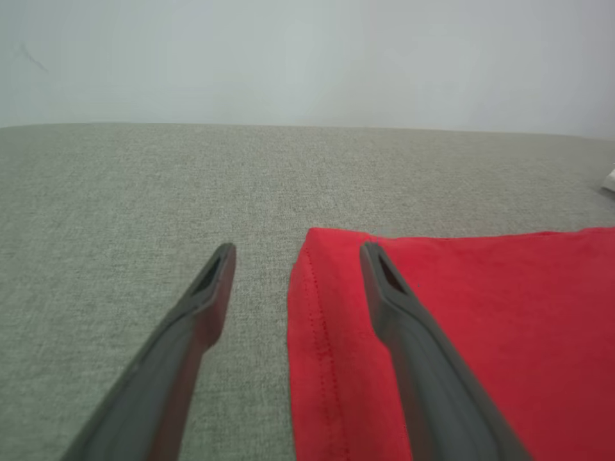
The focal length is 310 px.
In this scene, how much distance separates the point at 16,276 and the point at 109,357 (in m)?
0.071

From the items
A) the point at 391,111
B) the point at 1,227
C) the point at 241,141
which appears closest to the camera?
the point at 1,227

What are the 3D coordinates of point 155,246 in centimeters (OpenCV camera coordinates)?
(-7.9, 0.8, 15.7)

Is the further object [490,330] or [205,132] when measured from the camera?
[205,132]

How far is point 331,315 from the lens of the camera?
0.437ft

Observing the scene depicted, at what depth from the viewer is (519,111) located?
0.522 meters

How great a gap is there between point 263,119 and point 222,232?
339mm

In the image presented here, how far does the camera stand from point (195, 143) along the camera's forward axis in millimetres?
258

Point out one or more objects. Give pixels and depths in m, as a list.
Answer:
- red cloth [493, 333]: 0.142 m

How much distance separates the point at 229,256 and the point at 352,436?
7.5 centimetres

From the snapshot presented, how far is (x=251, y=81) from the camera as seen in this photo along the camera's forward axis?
1.415 ft

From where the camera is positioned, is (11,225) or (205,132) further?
(205,132)

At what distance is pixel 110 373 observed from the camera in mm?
109

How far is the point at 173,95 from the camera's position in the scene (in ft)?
1.388

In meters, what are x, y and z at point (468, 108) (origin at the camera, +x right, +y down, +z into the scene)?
(0.256, -0.194, 0.507)

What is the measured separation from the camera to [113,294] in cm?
13.3

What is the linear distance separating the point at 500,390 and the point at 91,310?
172mm

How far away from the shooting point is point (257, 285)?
5.73 inches
